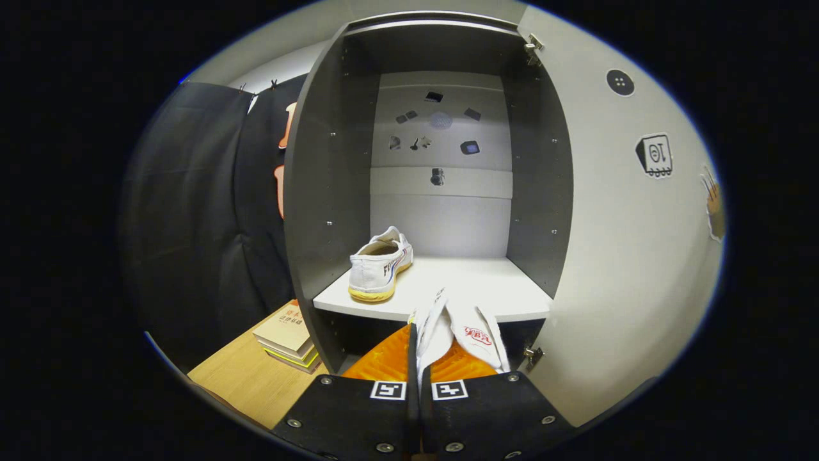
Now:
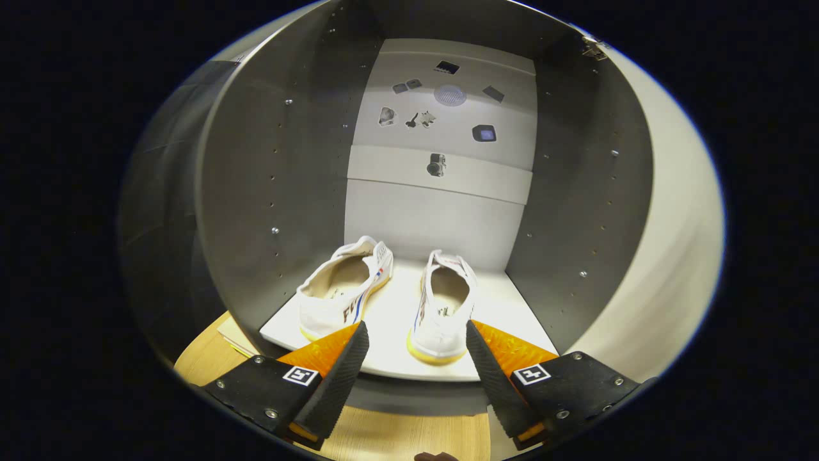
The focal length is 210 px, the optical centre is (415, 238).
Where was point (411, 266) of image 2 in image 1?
[428, 259]
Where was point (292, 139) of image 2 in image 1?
[335, 162]
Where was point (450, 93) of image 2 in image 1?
[439, 119]
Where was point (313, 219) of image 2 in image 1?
[350, 222]
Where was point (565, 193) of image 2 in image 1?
[534, 181]
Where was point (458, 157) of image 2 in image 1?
[453, 168]
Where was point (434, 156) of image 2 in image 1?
[434, 170]
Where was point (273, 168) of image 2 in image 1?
[326, 180]
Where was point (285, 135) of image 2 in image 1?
[331, 159]
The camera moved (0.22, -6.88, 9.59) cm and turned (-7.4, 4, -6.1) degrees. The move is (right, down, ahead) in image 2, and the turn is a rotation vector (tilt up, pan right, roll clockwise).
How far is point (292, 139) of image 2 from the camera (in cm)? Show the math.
Same point in image 1: (335, 162)
Lens distortion: too large to triangulate
Depth ≈ 17.7 cm
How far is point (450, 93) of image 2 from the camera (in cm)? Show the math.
Same point in image 1: (439, 119)
Lens distortion: too large to triangulate
Depth ≈ 30.6 cm
